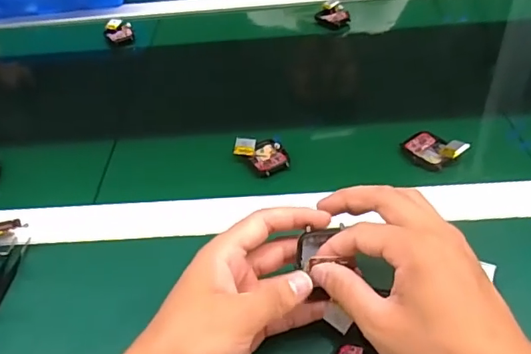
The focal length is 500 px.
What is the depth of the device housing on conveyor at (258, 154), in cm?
47.7
